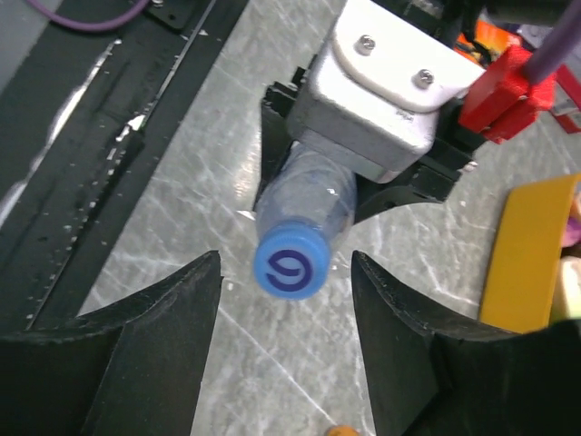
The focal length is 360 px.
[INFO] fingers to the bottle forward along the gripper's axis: 2.3 cm.
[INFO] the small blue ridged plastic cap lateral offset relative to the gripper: Right: 0.4 cm.
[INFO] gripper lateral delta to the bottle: Right: 0.9 cm.
